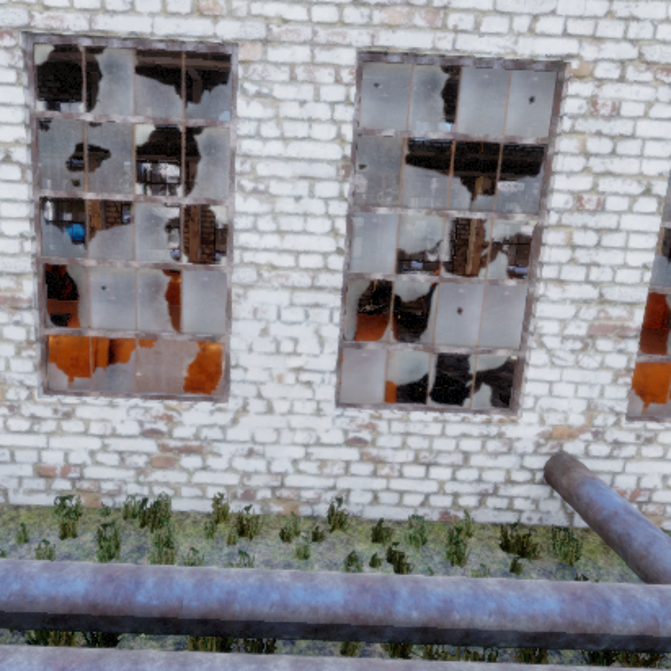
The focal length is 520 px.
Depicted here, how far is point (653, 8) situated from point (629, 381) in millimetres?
5182

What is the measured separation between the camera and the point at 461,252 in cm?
2625

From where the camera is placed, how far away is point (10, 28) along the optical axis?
21.2 ft

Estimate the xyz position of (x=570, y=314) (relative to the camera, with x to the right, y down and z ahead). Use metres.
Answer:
(3.44, -0.33, 8.06)

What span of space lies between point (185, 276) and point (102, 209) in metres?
6.58

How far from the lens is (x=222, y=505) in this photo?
314 inches

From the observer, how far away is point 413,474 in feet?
27.6

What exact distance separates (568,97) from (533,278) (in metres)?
2.52

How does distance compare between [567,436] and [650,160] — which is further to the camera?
[567,436]

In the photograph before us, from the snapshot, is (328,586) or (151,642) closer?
(328,586)

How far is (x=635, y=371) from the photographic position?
11554 millimetres

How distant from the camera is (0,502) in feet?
26.1

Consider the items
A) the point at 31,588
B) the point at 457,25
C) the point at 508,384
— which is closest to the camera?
the point at 31,588

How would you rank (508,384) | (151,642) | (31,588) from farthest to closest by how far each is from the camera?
(508,384) > (151,642) > (31,588)

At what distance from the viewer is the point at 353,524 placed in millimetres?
8335

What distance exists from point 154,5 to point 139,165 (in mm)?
20179

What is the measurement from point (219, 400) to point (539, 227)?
214 inches

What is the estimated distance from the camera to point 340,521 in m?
8.11

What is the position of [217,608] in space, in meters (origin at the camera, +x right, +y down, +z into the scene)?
(-1.10, 2.49, 4.79)

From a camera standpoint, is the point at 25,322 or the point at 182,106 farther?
the point at 182,106

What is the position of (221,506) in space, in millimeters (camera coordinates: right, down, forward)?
(-1775, 2603, 7942)

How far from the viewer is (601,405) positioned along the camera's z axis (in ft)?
27.7

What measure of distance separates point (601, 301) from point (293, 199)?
4781mm
